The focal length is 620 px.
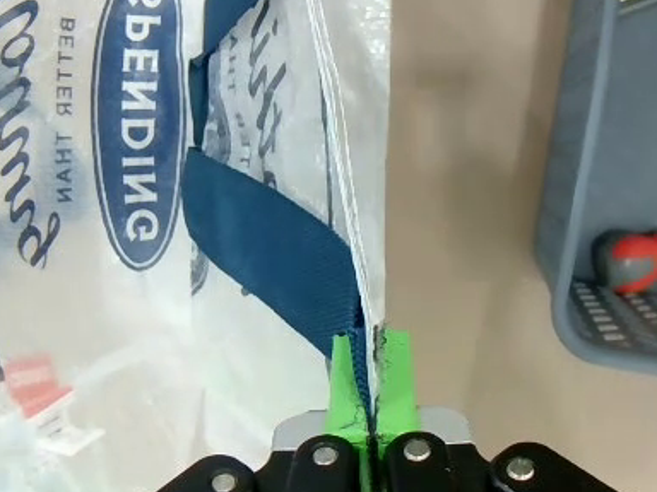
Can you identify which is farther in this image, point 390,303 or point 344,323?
point 390,303

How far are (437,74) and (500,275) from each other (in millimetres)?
125

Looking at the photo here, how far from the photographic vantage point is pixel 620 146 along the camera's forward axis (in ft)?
1.105

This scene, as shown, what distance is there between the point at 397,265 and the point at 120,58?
7.80 inches

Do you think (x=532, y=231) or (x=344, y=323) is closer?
(x=344, y=323)

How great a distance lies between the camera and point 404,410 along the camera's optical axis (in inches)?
4.63

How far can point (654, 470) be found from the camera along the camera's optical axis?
0.368 meters

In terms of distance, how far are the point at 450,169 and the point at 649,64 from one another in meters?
0.138

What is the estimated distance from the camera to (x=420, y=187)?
0.360 m

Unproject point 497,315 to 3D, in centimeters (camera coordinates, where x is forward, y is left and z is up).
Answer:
(36.6, -10.2, -4.2)

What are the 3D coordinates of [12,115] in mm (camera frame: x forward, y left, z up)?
(228, 129, 52)

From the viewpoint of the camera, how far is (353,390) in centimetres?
12.7

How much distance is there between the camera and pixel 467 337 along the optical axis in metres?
0.371

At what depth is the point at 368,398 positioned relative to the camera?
12.3 centimetres

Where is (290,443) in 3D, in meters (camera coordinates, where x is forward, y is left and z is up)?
(0.115, 0.008, -0.038)

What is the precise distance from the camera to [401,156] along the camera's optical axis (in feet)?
1.177

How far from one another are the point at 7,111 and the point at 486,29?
258 mm

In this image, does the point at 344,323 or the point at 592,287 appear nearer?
the point at 344,323

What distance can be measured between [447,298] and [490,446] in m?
0.106

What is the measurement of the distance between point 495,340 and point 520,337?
0.053 ft

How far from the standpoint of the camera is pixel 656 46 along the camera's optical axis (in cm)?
32.2
